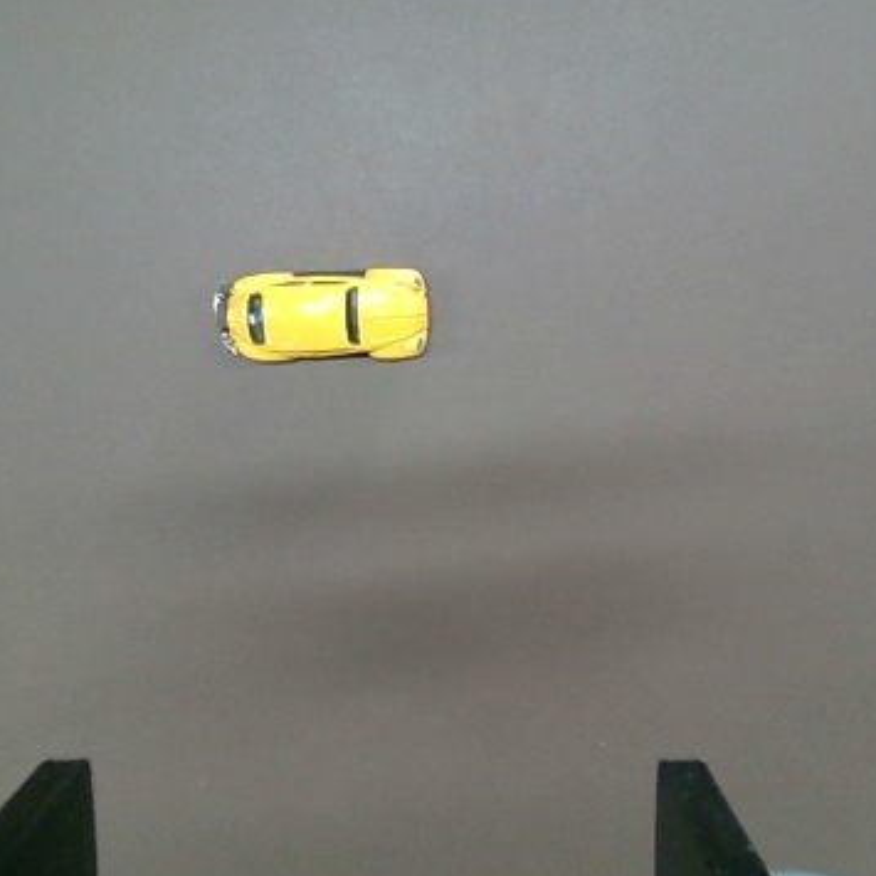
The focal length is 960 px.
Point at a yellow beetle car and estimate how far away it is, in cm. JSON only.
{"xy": [373, 309], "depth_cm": 48.9}
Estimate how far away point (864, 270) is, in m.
0.516
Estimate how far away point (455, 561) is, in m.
0.542
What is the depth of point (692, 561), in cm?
54.2
